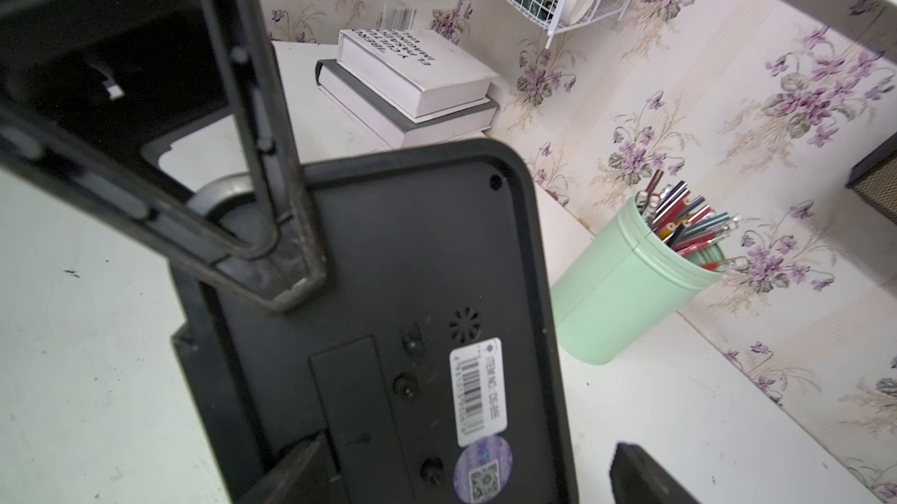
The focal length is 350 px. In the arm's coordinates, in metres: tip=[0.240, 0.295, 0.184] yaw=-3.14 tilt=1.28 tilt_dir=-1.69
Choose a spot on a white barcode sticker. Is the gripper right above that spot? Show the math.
White barcode sticker: at (479, 416)
Going straight down, the gripper lands at: (454, 473)
Error right in the picture: about 0.005 m
Error up in the picture: about 0.013 m
Picture right, in the arm's axes = (cos(yaw), sin(yaw)) = (cos(-3.14), sin(-3.14)) = (-1.000, -0.002)
Picture up, in the arm's axes = (-sin(yaw), cos(yaw)) = (0.002, -1.000)
Move = error right * picture right + error up * picture up = 0.005 * (-1.000, -0.002) + 0.013 * (0.002, -1.000) = (-0.005, -0.013) m
Goal = tip + move = (0.240, 0.295) + (-0.005, -0.013) = (0.235, 0.282) m
Distance to move = sqrt((-0.005)^2 + (-0.013)^2) = 0.014 m
Lined up (within 0.02 m)? 0.014 < 0.02, so yes
